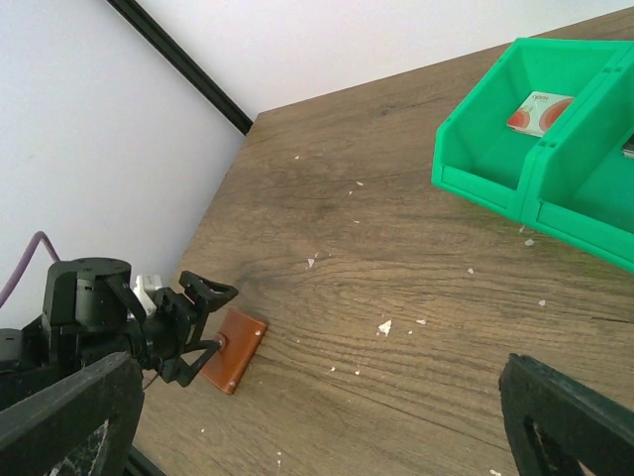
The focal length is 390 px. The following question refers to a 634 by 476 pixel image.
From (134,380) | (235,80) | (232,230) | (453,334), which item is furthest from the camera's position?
(235,80)

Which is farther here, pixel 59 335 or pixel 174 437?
pixel 174 437

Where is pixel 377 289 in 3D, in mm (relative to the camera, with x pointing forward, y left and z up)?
(467, -76, -62)

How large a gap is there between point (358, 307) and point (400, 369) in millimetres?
94

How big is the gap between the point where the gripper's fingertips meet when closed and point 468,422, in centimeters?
30.6

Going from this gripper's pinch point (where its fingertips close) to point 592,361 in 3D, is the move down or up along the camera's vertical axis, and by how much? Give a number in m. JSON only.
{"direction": "down", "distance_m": 0.065}

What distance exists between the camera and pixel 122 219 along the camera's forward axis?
2.492ft

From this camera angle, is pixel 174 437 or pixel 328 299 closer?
pixel 328 299

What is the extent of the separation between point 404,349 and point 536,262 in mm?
157

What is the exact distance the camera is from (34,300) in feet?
2.15

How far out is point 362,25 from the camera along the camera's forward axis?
24.33 inches

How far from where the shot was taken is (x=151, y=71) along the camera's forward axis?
79.5 cm

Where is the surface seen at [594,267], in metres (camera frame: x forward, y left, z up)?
(0.343, -0.251, -0.026)

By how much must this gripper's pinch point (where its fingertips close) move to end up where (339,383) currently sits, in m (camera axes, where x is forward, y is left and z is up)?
(0.337, -0.026, -0.128)

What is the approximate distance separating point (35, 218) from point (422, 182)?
63.6 centimetres

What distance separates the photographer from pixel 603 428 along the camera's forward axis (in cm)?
6.1

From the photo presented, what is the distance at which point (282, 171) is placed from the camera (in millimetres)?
725

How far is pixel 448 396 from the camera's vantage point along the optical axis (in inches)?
14.15

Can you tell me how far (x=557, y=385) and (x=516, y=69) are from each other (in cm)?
46.6

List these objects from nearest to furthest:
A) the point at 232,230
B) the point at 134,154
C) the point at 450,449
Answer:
the point at 450,449 < the point at 232,230 < the point at 134,154

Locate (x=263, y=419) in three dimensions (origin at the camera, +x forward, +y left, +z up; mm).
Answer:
(467, 63, -221)

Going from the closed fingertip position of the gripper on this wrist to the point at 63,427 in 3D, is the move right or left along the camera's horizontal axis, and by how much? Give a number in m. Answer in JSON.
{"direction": "left", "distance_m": 0.045}

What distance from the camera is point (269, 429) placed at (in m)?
0.45

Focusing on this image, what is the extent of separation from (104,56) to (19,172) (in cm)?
26.9

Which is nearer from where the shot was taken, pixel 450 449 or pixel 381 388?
pixel 450 449

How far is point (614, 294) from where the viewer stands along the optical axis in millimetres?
324
